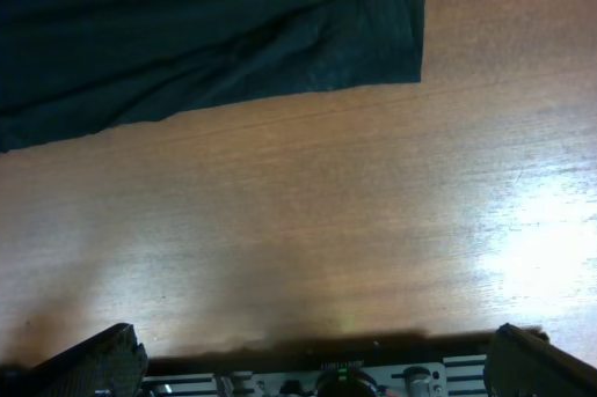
the black fabric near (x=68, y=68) offset from fingertips along pointing direction	256mm.
the black fabric left/right from fingers	Left by 206mm.
wrist cam up-down from the gripper's centerline to the black fabric	Up by 47mm.
